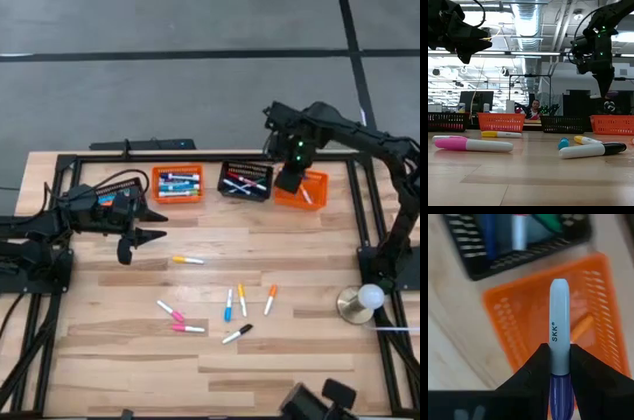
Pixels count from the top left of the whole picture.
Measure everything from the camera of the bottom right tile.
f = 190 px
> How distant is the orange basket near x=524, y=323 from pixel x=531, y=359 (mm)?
144 millimeters.
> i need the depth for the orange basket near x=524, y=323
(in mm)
228 millimeters.
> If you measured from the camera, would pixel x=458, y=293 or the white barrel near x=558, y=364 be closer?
The white barrel near x=558, y=364.
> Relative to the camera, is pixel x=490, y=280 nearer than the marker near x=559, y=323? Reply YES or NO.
NO.
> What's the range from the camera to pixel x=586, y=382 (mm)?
73 millimeters.
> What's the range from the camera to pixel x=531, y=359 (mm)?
84 millimeters.
